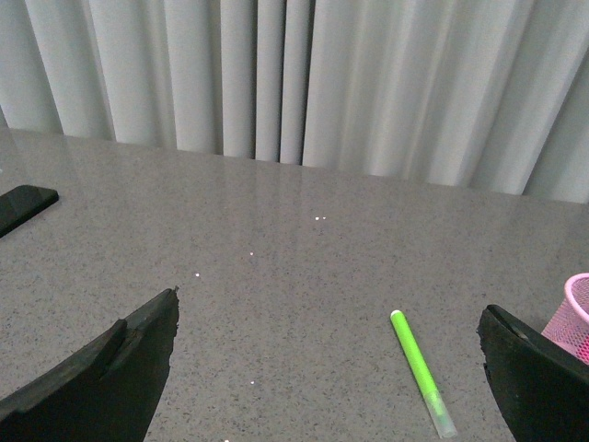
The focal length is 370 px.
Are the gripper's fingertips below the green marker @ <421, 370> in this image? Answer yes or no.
No.
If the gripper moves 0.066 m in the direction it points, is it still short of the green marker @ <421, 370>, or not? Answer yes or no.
yes
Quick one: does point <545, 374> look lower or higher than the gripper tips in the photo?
Point <545, 374> is lower in the photo.
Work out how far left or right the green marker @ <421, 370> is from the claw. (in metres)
Taken left-right from the claw, the green marker @ <421, 370> is located 0.106 m right.
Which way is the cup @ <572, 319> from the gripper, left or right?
The cup @ <572, 319> is positioned to the gripper's right.
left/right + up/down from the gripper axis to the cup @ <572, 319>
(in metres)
To center the cup @ <572, 319> on the tool axis, the gripper moves 0.232 m right and 0.157 m down.
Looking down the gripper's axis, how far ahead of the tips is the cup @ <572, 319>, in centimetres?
The approach depth from the fingertips to the cup @ <572, 319> is about 15.4 cm.
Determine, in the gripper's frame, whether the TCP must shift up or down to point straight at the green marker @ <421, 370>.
To aim directly at the green marker @ <421, 370>, the end effector must shift, in its own frame, down.
